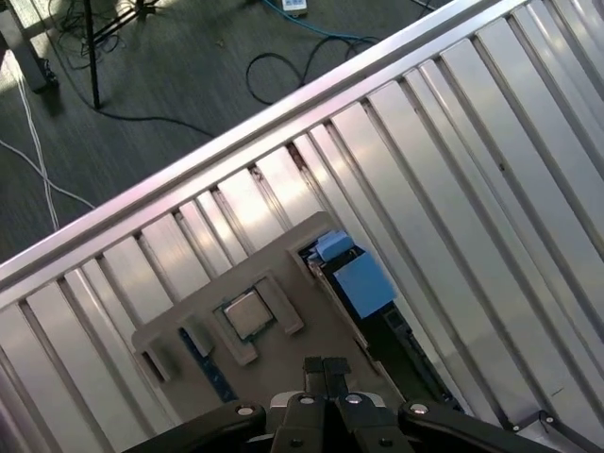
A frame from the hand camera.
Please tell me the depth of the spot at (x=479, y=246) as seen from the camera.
0.342 m.
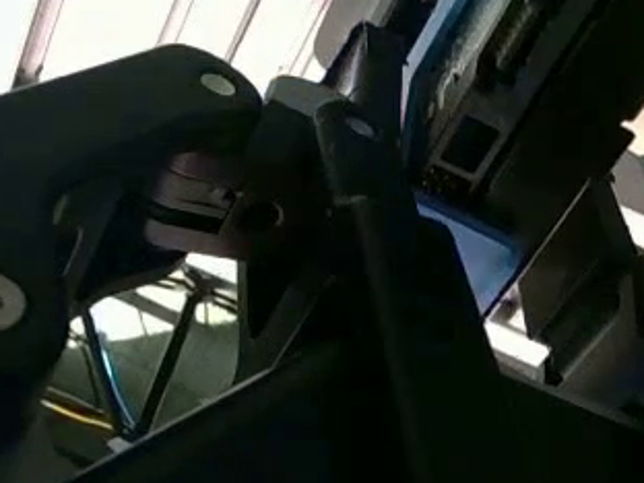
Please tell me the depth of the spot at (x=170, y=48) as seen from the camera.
0.107 m.
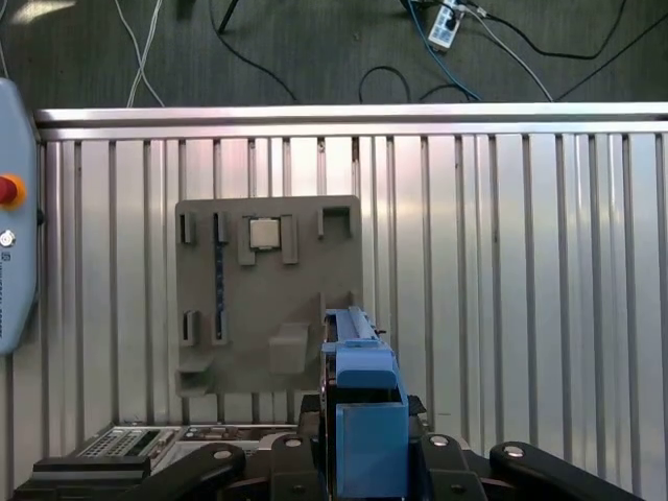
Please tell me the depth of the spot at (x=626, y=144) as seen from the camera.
0.488 m.
